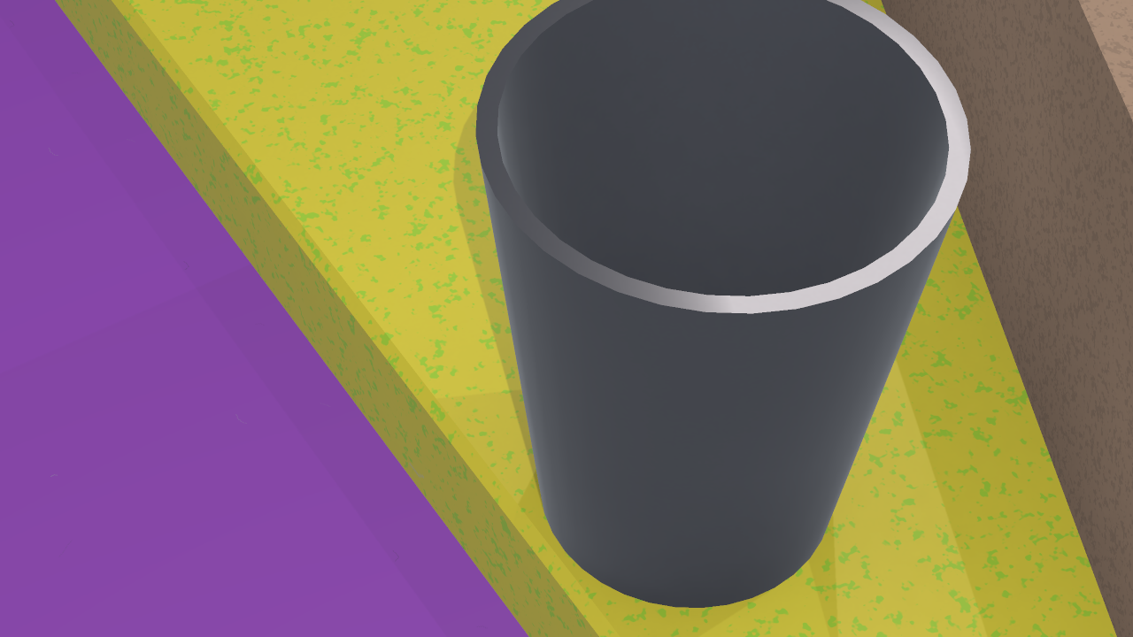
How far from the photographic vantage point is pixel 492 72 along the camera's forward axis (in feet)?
1.141

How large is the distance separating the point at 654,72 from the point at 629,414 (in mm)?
58

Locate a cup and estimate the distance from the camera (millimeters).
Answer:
[710, 200], 390 millimeters

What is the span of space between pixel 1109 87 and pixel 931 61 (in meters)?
0.031

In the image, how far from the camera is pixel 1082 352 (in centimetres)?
38.9

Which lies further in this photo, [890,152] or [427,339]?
[427,339]

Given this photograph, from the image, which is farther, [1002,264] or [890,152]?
[1002,264]

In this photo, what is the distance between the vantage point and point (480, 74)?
467 millimetres

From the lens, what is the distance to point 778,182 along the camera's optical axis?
1.261ft

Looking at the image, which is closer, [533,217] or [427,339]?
[533,217]

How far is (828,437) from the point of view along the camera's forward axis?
35.6cm

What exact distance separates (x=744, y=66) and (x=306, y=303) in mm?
114

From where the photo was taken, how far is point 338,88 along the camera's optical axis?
1.522 ft

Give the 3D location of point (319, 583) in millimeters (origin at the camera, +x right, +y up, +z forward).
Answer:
(-114, -122, 1134)

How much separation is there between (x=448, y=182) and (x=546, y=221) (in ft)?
0.253

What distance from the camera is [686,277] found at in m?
0.401

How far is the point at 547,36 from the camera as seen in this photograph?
35.5 cm

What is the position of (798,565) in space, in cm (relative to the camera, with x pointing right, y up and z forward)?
(3.7, -4.0, 39.2)
